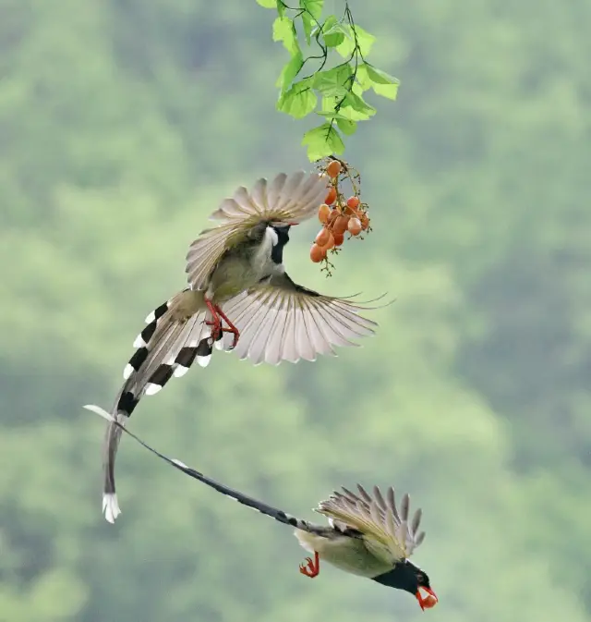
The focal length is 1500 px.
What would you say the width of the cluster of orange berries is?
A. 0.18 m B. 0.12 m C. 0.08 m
C. 0.08 m
